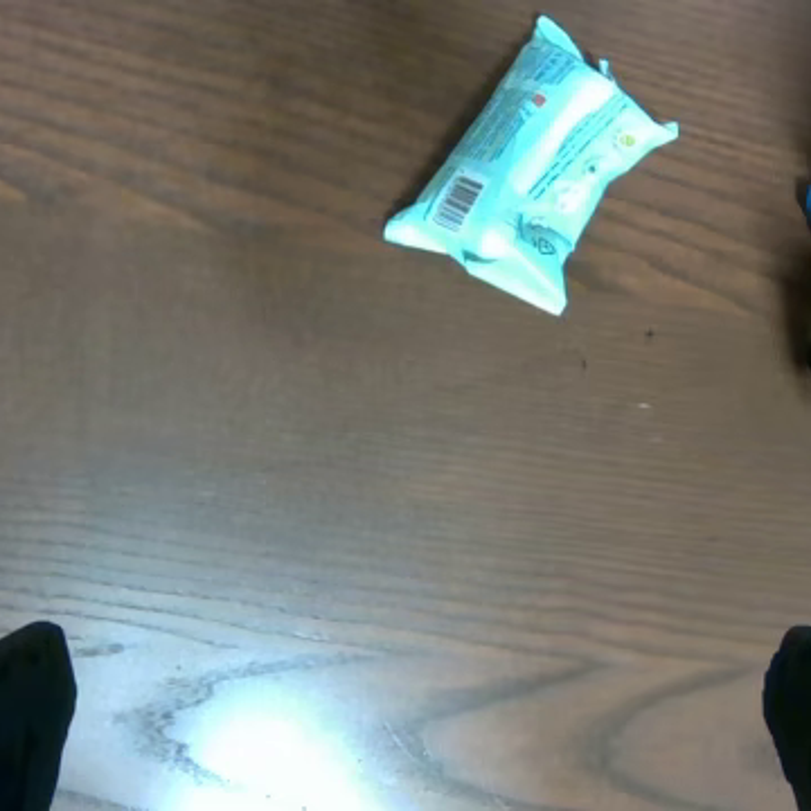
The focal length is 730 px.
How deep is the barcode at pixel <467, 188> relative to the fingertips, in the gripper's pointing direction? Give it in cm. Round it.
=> Close to 25 cm.
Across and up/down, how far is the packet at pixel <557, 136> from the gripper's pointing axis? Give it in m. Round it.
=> Move the gripper 0.06 m to the right and 0.04 m up.
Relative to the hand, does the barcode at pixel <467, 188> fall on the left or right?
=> Pretty sure it's right.
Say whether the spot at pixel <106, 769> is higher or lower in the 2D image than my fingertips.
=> In the 2D image, the spot at pixel <106, 769> appears lower than the fingertips.
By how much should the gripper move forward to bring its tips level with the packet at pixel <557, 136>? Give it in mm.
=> 266 mm more.
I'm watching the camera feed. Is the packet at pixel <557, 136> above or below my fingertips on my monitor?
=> In the picture, the packet at pixel <557, 136> is above the fingertips.
